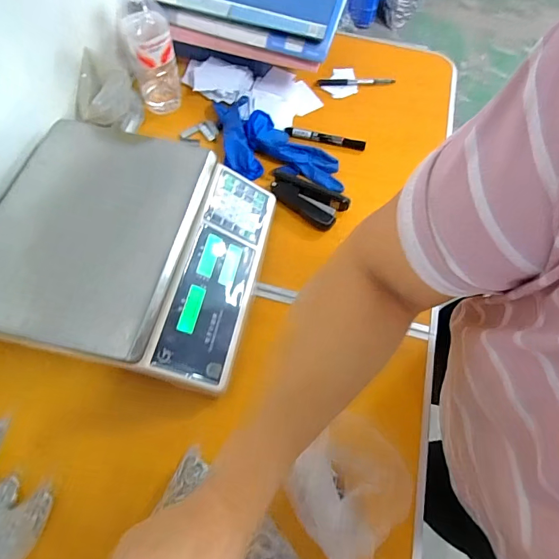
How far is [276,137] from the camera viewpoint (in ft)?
2.046

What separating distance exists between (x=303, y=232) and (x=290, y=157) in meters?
0.126

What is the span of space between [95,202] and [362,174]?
1.312ft

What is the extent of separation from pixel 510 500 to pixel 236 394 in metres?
0.319

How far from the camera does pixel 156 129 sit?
663mm

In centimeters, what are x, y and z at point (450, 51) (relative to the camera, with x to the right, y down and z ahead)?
(71.8, -96.0, 156.5)

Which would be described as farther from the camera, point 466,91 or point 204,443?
point 466,91

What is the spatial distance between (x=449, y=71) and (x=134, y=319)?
2.269 feet

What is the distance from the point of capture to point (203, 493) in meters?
0.253

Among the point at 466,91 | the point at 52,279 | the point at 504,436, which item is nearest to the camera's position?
the point at 504,436

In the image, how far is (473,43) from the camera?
5.185 feet

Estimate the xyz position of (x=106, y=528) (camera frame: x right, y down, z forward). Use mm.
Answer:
(-182, 261, 448)

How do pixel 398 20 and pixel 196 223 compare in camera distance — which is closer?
pixel 196 223

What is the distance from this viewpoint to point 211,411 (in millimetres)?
494

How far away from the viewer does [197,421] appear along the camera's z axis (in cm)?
49.2

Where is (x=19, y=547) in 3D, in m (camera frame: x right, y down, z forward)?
(-0.256, 0.261, 0.420)

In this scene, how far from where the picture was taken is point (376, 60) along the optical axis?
70.8 centimetres

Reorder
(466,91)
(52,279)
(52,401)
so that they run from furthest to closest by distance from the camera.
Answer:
(466,91) > (52,401) > (52,279)

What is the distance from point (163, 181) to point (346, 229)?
0.892ft

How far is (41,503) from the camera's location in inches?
17.42

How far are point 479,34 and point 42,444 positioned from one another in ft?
6.534

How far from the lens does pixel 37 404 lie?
0.492 meters

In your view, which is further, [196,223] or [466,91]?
[466,91]
